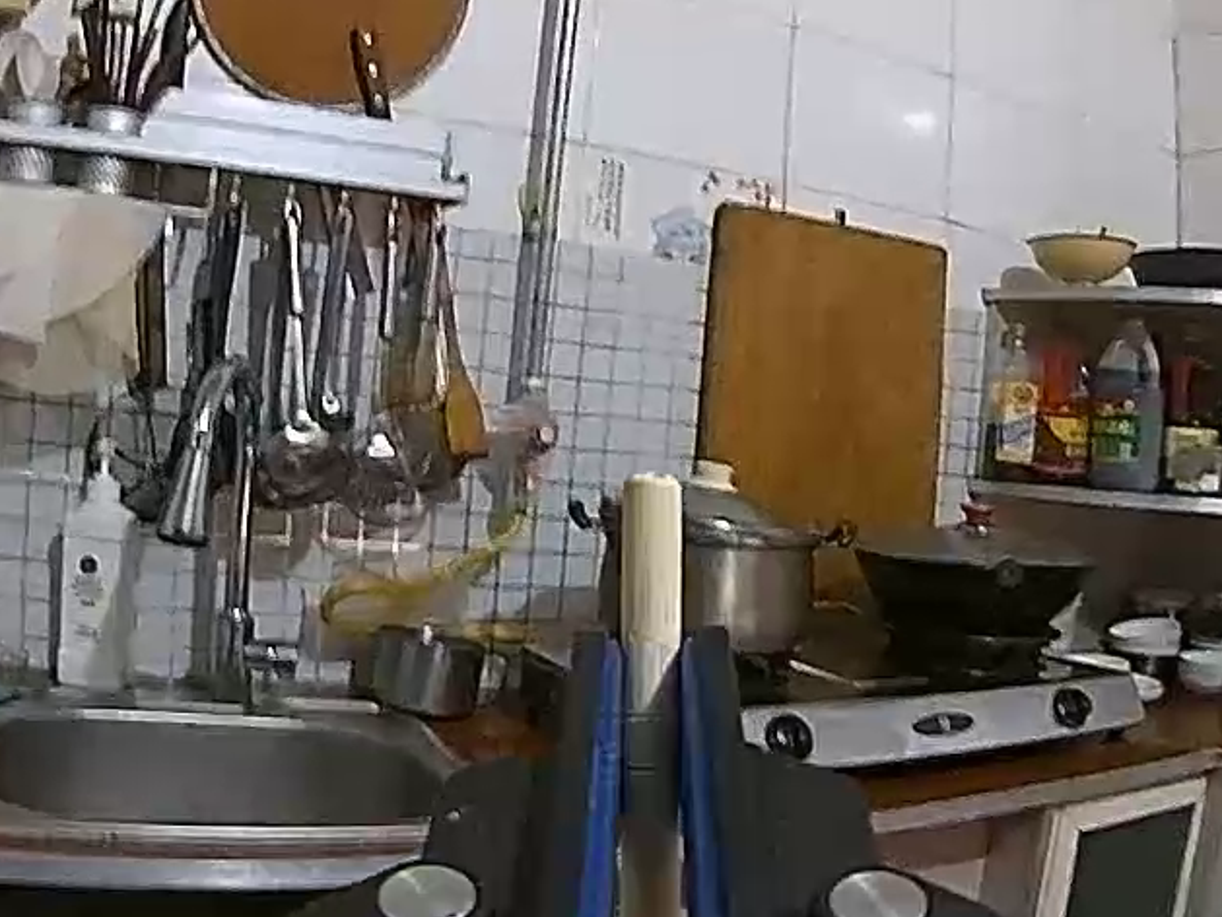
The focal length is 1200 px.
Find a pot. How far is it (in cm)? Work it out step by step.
Location: (954, 579)
Edges: (867, 580), (1085, 580)
Size in pixels = 1085 - 867 = 218 px
True size ≈ 27.5 cm
Distance = focal length · true size / size in pixels = 1200 · 27.5 / 218 = 151.4 cm
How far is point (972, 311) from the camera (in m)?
1.918
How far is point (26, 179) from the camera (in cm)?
117.1
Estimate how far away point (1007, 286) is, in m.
1.914
